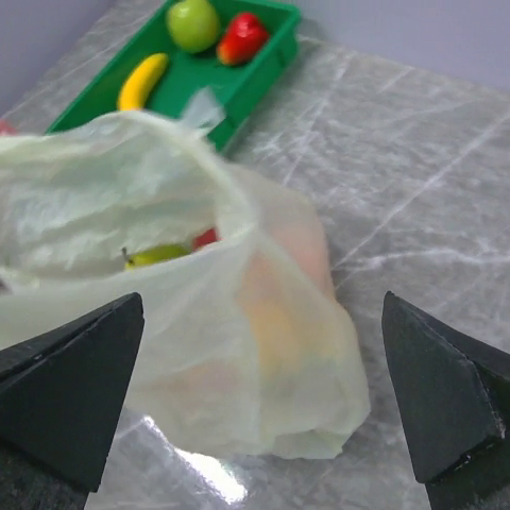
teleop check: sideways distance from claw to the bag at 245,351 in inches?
0.5 left

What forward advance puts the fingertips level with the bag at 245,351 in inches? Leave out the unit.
1.5

